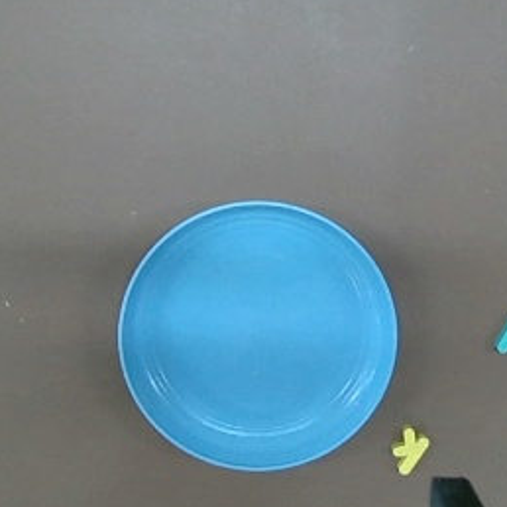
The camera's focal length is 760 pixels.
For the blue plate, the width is 19.6 cm.
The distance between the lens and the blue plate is 55.7 cm.
